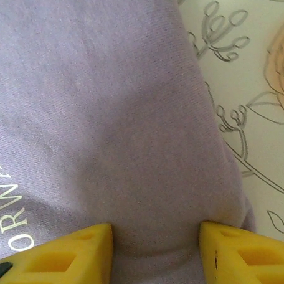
(1) Estimate depth: the point at column 217, row 52. Measure in metres. A rough figure will do.
Solution: 0.09 metres
(2) Tell me how far into the scene the point at column 89, row 196 sits, measured from the camera. Measure in metres. A rough figure will do.
Solution: 0.10 metres
(3) I'd like the distance from the camera to the point at column 99, row 24. Measure in metres. A rough figure will do.
Solution: 0.09 metres
(4) Camera-to-cloth seen at column 153, row 197 range? Measure in metres. A rough figure will do.
Solution: 0.09 metres
(5) Depth of the point at column 10, row 225 from the viewer? Measure in metres. A rough figure will do.
Solution: 0.10 metres
